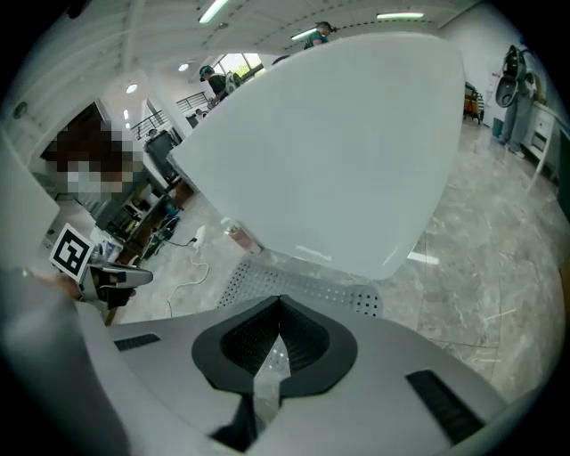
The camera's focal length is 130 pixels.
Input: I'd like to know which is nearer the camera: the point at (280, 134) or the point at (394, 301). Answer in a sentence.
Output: The point at (280, 134) sits closer.
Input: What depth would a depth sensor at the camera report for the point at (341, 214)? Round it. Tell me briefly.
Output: About 26 cm.
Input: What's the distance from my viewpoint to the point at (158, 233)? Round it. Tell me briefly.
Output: Depth: 136 cm.
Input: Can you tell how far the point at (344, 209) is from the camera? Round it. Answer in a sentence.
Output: That's 25 cm.
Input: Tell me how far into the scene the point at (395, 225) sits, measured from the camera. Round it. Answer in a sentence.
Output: It's about 21 cm away.
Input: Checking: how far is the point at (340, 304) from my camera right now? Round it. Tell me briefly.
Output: About 40 cm from the camera.
